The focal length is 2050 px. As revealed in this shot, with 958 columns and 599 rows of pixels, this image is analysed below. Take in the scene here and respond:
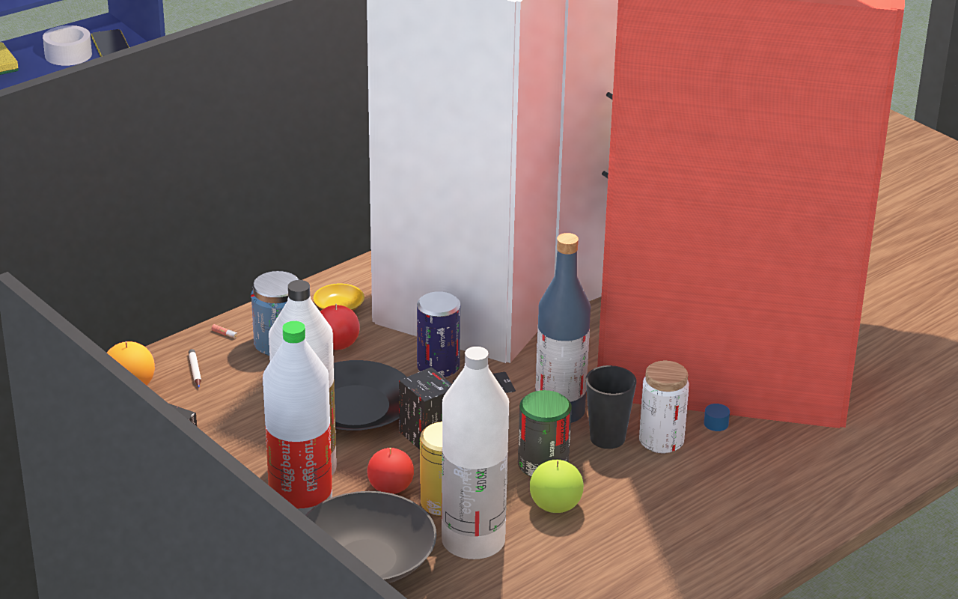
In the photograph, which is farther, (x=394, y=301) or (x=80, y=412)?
(x=394, y=301)

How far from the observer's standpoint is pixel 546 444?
2906 mm

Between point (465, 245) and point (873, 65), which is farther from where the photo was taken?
point (465, 245)

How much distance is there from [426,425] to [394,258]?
33.7cm

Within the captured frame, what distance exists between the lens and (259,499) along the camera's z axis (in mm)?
2566

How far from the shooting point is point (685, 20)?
2749 mm

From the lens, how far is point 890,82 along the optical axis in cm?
274.7

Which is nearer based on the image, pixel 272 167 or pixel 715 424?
pixel 715 424

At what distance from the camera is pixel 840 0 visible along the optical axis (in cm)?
270.9

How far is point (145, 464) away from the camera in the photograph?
2798 mm

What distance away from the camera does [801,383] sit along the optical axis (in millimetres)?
3029

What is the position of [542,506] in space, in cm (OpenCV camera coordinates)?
(8.9, 28.8, 285.8)

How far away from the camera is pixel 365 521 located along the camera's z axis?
283.8 cm

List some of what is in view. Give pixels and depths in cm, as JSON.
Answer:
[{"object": "bottle", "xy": [474, 460], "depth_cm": 270.4}]

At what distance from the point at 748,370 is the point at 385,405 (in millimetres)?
543

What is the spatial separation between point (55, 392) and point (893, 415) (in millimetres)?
1242

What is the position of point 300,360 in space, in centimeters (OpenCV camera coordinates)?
(-23.6, 8.1, 271.1)

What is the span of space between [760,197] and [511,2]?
441 mm
